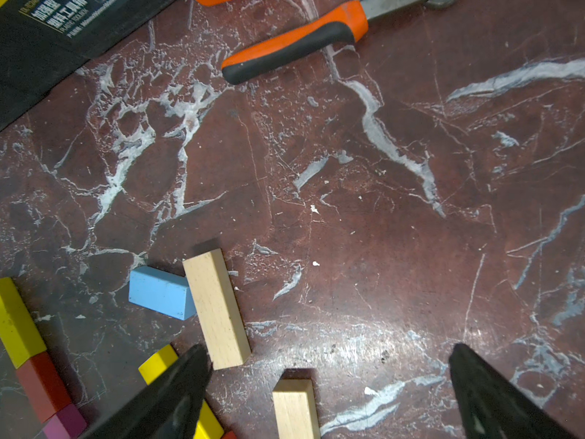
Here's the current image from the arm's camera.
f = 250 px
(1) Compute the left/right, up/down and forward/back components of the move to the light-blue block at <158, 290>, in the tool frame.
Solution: Move the gripper 0.148m to the left, 0.062m down and 0.101m forward.
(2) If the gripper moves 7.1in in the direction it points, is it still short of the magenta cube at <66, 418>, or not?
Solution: no
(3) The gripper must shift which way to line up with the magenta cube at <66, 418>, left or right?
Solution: I'm going with left.
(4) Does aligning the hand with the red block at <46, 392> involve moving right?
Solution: no
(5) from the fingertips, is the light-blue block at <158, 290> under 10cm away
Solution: no
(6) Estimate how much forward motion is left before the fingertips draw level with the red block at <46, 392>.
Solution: 0.088m or so.
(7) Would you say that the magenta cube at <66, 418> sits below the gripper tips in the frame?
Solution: Yes.
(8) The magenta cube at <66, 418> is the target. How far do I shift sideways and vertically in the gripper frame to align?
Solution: The in-plane displacement from the gripper axis to the magenta cube at <66, 418> amounts to 0.275m to the left and 0.205m down.
